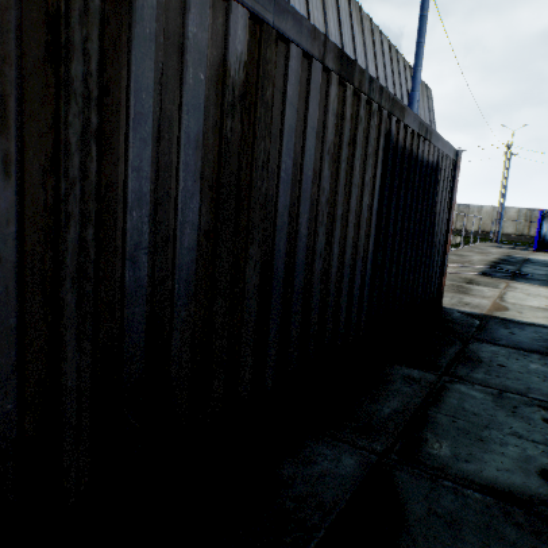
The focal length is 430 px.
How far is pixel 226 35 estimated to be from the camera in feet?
7.31

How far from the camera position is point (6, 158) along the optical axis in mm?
1445

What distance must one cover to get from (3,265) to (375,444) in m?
2.89

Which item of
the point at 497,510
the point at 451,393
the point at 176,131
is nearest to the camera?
the point at 176,131

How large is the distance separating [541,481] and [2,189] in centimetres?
366

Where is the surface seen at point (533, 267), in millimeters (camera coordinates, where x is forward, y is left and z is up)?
(18269, -11330, 287)

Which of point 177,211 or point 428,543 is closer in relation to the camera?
point 177,211

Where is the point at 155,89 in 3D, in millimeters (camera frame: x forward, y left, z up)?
(1896, 511, 810)

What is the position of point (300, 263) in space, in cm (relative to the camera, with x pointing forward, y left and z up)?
(323, -21, 8)

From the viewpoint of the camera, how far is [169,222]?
6.92 feet

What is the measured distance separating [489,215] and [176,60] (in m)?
50.1

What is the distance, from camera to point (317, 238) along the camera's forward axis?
11.2 feet

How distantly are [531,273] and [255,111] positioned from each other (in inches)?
664

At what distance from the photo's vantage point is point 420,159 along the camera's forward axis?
558 cm

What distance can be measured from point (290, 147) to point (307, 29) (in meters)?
0.78

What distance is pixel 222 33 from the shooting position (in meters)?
2.21

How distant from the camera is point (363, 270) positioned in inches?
175

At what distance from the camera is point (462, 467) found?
3139mm

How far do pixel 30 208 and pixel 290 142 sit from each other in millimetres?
1765

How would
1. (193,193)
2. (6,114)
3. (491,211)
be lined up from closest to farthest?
(6,114)
(193,193)
(491,211)

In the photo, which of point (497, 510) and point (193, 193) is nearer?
point (193, 193)

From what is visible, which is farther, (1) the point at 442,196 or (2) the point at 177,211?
(1) the point at 442,196

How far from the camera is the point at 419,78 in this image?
11297 mm
